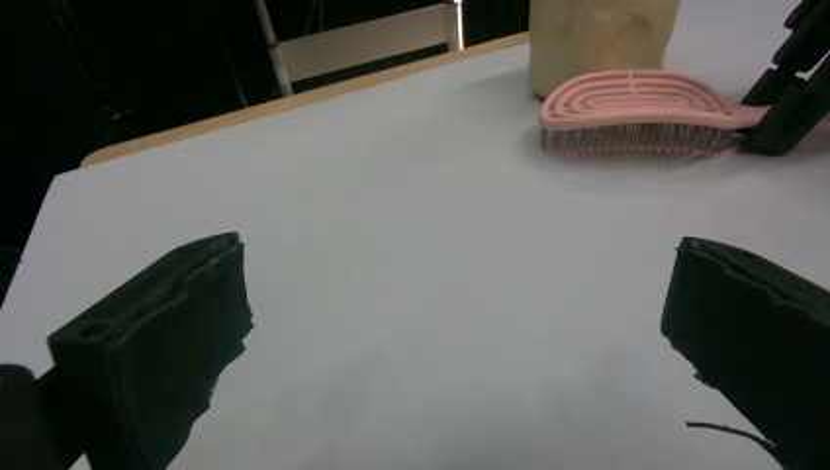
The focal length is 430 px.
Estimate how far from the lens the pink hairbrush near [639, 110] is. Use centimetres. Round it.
25 centimetres
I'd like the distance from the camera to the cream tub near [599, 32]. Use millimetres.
282 millimetres
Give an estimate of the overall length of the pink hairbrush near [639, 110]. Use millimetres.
133 millimetres
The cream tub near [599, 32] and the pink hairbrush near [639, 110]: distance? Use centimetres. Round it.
7 centimetres
